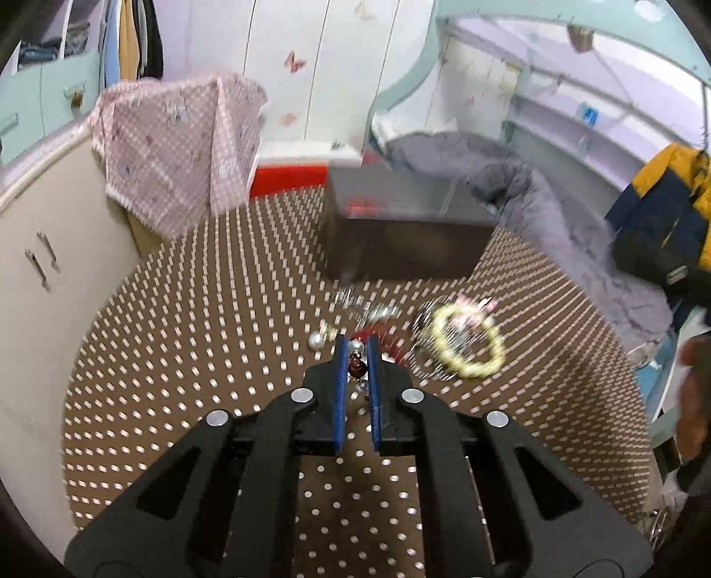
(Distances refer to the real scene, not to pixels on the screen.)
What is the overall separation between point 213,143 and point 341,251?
2.480 ft

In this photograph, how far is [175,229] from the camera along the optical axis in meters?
0.84

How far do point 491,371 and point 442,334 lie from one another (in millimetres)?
49

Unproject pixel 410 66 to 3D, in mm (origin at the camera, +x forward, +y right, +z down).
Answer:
(1312, 331, -1287)

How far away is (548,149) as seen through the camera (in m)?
1.46

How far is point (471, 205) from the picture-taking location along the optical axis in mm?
240

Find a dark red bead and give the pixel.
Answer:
(357, 367)

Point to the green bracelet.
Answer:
[469, 343]

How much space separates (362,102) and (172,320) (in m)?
1.67

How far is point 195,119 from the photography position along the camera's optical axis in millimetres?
646

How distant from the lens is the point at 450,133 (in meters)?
1.41

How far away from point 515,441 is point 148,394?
195 millimetres

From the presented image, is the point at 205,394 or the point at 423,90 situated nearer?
the point at 205,394

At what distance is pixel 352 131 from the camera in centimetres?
155.3

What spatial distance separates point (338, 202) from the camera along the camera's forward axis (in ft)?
0.65

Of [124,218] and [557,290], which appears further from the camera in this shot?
[124,218]

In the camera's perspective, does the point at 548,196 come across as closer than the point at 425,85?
Yes

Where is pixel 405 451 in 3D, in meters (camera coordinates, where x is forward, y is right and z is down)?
(0.066, 0.014, 0.050)

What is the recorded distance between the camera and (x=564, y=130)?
49.04 inches
